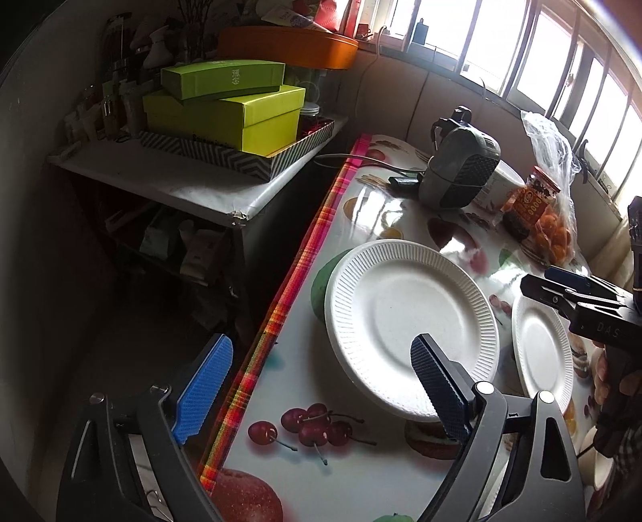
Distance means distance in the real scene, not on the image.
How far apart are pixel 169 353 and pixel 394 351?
0.76 meters

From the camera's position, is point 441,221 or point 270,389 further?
point 441,221

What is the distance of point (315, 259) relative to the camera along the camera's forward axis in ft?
0.76

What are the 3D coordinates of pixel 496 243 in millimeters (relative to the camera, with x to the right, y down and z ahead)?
(279, -41, 315)

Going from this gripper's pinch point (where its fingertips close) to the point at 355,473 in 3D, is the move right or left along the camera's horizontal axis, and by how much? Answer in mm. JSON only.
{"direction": "right", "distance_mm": 25}

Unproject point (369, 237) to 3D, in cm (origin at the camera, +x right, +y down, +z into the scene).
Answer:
(5.4, -3.5, 26.0)

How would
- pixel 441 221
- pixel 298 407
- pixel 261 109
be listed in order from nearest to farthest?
pixel 298 407
pixel 261 109
pixel 441 221

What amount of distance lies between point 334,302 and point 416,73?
0.60 meters

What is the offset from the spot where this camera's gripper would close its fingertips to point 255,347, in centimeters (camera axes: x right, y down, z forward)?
(-4.7, 2.3, 4.3)

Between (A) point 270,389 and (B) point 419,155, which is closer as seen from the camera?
(A) point 270,389

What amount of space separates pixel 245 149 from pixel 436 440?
0.38 m

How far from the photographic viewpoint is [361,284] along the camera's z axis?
209 mm

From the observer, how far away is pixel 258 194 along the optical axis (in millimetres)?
289

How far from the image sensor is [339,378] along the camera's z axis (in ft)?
0.55

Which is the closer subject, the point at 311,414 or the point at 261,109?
the point at 311,414

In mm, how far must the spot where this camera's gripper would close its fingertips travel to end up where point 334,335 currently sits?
39

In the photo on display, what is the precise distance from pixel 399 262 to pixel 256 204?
0.17m

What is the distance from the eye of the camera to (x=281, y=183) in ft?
1.05

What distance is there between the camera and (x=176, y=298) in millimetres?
782

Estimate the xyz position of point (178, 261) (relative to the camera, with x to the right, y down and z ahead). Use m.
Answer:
(-0.327, -0.019, 0.507)

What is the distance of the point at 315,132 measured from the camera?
35.7 centimetres

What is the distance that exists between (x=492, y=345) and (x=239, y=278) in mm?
381

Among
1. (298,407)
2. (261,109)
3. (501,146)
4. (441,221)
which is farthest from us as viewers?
(501,146)

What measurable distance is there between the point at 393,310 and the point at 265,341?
111 millimetres

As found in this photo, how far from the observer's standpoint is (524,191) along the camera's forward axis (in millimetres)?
306

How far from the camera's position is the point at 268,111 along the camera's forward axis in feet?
0.92

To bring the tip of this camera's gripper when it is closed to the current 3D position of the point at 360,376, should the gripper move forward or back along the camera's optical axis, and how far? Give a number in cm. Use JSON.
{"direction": "forward", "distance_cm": 2.0}
